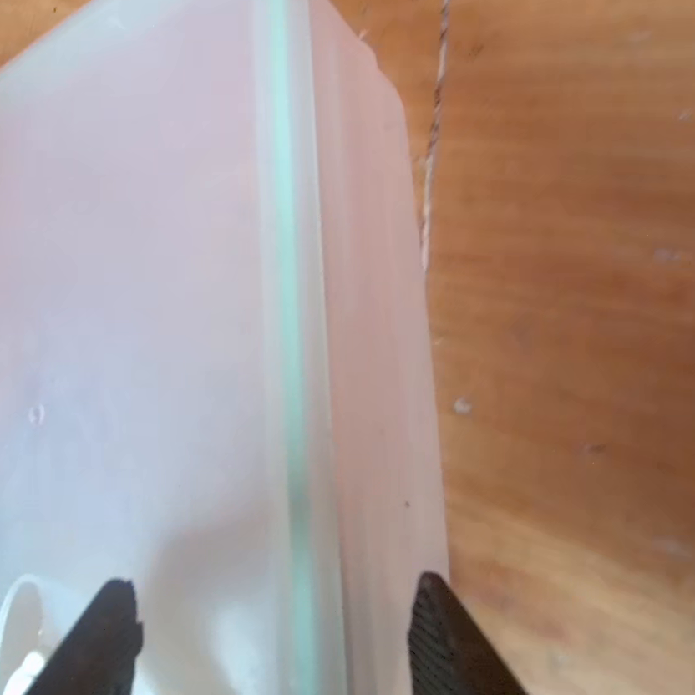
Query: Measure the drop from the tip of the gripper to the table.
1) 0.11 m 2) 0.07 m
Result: 2)
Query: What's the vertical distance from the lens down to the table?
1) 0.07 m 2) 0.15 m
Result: 2)
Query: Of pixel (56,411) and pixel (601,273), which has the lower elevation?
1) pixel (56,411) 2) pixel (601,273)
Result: 2)
